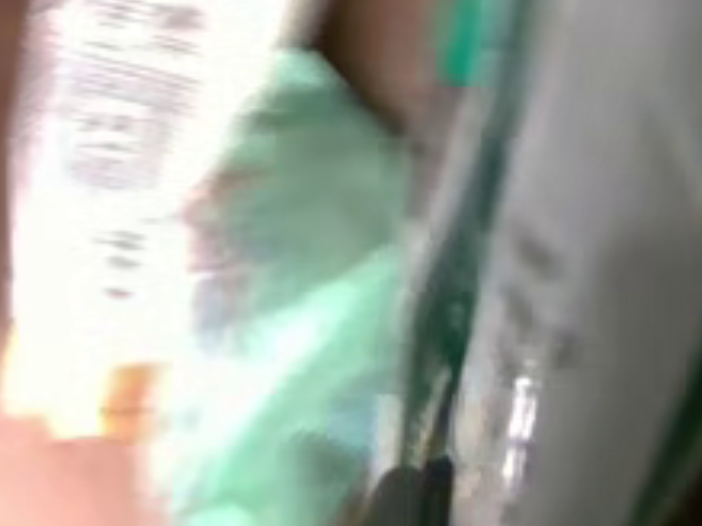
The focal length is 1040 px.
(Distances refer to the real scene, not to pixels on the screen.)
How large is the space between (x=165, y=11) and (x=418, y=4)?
59 millimetres

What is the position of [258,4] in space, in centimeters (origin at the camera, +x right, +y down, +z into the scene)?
(-2.0, -5.7, 22.9)

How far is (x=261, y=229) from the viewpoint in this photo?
0.689 feet

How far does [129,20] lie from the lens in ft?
0.767

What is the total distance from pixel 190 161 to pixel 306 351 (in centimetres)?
6.6

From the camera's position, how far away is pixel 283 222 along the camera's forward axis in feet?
0.685

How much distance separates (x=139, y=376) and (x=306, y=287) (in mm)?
83

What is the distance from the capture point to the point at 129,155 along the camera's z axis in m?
0.245

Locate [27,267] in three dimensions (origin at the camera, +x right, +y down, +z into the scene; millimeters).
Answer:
(-77, 0, 263)

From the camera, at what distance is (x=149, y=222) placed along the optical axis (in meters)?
0.250

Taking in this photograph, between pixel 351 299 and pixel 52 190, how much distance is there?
0.298 ft

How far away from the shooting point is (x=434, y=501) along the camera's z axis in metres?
0.086

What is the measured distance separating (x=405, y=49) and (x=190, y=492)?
0.331 ft

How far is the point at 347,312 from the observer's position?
0.643 ft

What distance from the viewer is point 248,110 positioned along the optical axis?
0.778ft

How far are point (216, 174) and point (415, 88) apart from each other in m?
0.051

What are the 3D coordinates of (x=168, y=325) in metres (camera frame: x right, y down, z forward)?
(-0.043, 0.014, 0.262)

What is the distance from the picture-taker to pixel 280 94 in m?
0.232
